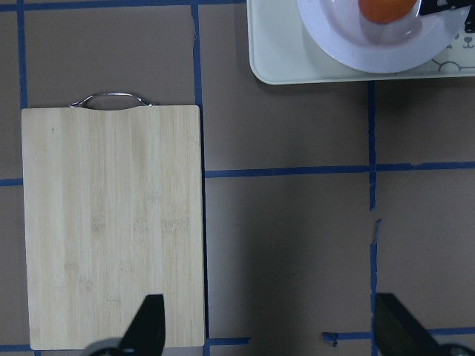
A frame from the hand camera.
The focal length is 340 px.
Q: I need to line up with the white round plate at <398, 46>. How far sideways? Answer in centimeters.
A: 20.5 centimeters right
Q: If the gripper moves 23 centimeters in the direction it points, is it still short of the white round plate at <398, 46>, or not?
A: yes
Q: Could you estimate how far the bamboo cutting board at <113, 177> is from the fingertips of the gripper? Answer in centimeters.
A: 36.7 centimeters
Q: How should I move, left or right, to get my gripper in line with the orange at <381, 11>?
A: right
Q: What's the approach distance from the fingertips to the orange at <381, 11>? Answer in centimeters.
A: 30.8 centimeters
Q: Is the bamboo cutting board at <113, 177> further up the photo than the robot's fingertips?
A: yes
